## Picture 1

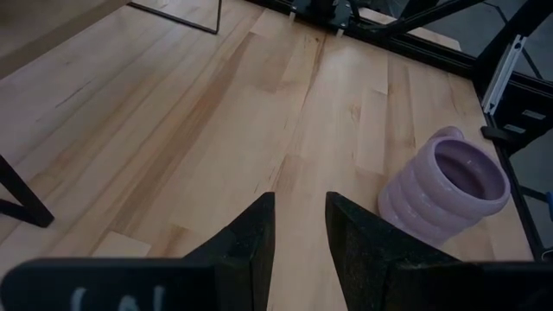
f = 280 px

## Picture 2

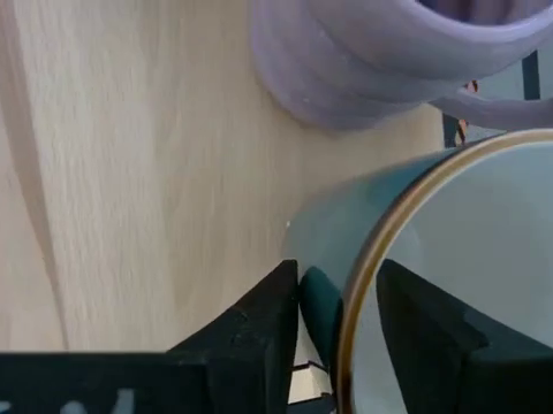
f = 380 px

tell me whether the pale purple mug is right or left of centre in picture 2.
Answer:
right
